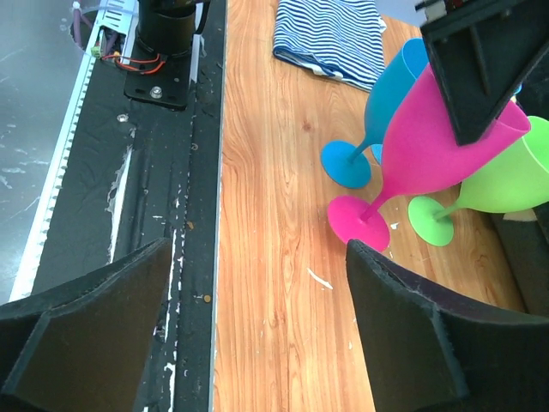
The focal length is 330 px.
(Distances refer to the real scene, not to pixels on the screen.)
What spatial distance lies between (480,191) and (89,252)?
1.286ft

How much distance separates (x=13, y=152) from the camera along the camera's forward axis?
30.4 cm

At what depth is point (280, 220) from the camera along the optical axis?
37.2cm

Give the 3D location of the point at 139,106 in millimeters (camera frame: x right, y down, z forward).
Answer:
(-149, -110, 374)

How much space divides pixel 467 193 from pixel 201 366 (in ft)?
1.098

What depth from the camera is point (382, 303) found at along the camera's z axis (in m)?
0.103

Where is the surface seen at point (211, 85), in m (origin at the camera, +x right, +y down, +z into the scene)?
(-0.079, -0.155, 0.436)

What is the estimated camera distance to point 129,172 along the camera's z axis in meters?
0.336

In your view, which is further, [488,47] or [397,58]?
[397,58]

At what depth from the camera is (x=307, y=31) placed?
542 mm

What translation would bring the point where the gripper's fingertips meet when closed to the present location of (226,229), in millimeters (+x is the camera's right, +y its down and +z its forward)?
(-40, 7, 197)

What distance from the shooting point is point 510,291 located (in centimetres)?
44.5

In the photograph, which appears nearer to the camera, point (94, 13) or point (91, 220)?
point (91, 220)

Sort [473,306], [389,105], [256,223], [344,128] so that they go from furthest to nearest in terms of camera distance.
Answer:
[344,128], [256,223], [389,105], [473,306]

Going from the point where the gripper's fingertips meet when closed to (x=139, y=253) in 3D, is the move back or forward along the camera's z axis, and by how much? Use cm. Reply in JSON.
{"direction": "back", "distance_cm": 2.9}

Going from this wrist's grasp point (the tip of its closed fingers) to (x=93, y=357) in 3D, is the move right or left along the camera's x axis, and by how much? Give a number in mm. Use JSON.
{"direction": "left", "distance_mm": 39}

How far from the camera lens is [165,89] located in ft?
1.288

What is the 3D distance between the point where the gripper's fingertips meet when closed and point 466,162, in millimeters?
180

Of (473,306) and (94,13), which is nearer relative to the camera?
(473,306)

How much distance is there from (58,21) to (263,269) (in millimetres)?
375

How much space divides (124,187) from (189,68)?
0.185 meters

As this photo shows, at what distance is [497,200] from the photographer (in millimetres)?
344

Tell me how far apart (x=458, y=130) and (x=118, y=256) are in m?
0.287

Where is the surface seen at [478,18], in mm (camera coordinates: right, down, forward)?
(107, -96, 171)

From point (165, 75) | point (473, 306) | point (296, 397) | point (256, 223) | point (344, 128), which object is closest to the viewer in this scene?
point (473, 306)

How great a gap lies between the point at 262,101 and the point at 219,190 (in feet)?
0.505

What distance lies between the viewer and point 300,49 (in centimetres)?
50.8
